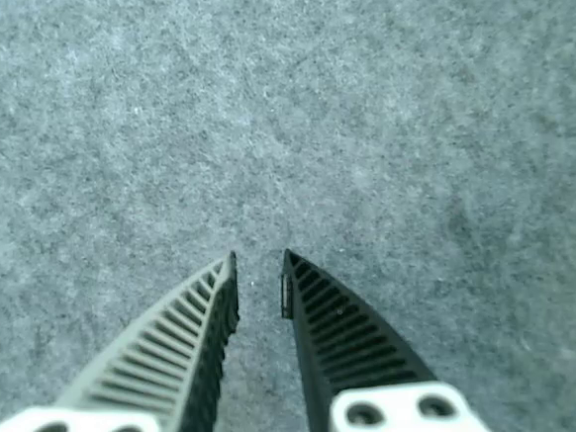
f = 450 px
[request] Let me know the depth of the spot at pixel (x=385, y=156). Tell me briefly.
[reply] The depth of the spot at pixel (x=385, y=156) is 140 mm.
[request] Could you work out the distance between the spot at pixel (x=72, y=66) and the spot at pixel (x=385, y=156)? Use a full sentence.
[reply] The distance separating the spot at pixel (x=72, y=66) and the spot at pixel (x=385, y=156) is roughly 100 mm.
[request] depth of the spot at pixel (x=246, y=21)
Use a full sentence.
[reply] Judging by eye, the spot at pixel (x=246, y=21) is 137 mm from the camera.
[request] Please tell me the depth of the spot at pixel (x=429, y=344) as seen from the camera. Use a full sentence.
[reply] The camera sees the spot at pixel (x=429, y=344) at a depth of 139 mm.
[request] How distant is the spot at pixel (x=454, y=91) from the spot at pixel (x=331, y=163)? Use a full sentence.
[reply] The vector from the spot at pixel (x=331, y=163) to the spot at pixel (x=454, y=91) has a length of 45 mm.
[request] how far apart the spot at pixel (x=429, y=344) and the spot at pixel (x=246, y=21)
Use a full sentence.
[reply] A string stretched from the spot at pixel (x=429, y=344) to the spot at pixel (x=246, y=21) would measure 115 mm.
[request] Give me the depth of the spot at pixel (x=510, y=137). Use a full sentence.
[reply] The z-distance from the camera to the spot at pixel (x=510, y=137) is 142 mm.
